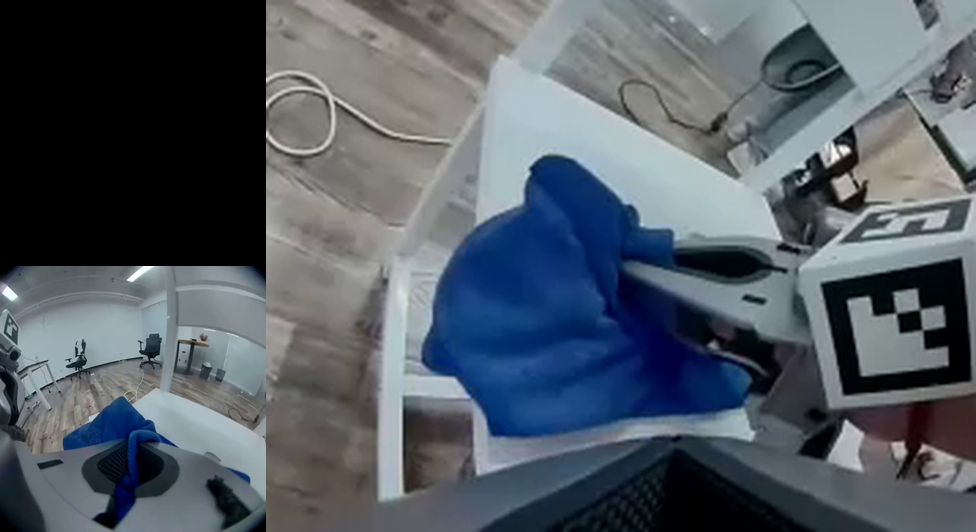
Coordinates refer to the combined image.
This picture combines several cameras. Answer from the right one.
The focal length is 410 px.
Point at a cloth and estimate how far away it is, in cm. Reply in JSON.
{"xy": [543, 317], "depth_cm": 19.6}
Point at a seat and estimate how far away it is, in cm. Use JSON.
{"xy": [507, 137], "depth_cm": 26.5}
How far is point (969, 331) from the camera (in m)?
0.13
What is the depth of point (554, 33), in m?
0.30
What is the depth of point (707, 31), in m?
2.82
